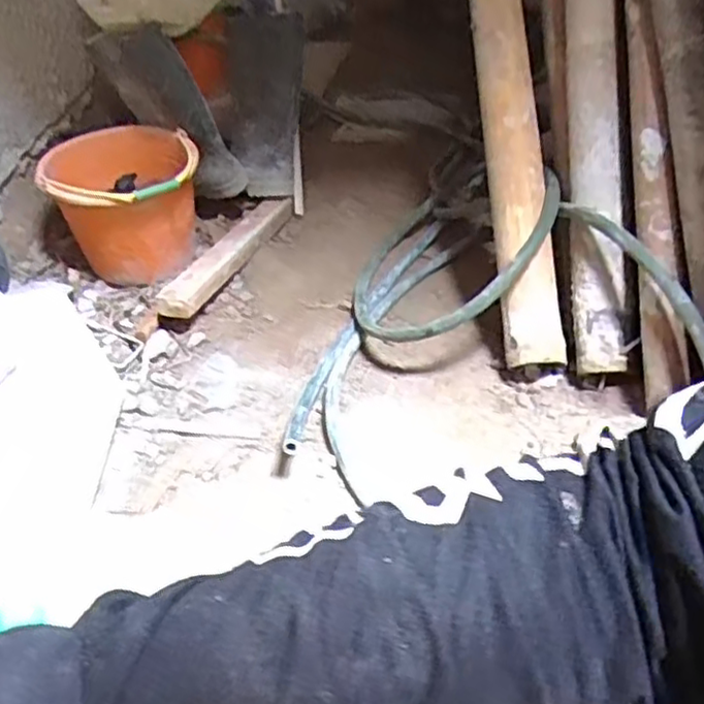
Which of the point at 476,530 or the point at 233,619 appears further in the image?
the point at 476,530

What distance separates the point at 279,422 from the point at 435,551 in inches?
32.96

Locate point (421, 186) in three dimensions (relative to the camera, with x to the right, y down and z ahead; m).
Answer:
(0.151, -0.359, 1.587)

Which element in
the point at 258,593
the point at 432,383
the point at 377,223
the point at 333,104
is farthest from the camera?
the point at 333,104

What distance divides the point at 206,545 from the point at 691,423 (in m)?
0.726

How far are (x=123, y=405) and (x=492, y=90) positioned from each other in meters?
0.773

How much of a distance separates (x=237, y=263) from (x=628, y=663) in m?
1.219

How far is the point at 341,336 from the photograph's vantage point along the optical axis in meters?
1.183

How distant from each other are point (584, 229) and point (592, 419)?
0.274 m

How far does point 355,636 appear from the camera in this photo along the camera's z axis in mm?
235

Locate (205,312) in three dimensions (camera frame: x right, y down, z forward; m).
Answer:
(-0.261, -0.071, 1.312)

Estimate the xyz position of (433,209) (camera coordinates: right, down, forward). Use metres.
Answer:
(0.161, -0.284, 1.456)

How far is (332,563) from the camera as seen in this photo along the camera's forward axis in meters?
0.251

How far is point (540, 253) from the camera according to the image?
1.025 meters

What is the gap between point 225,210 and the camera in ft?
5.172

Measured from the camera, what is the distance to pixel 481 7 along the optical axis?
1215 millimetres

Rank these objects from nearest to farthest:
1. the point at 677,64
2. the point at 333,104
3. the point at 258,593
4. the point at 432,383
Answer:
1. the point at 258,593
2. the point at 677,64
3. the point at 432,383
4. the point at 333,104

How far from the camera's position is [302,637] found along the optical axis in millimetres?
233

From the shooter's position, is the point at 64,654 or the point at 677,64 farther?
the point at 677,64

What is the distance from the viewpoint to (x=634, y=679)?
25.7 cm

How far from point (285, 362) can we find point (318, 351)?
57 millimetres

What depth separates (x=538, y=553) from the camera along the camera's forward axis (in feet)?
0.815
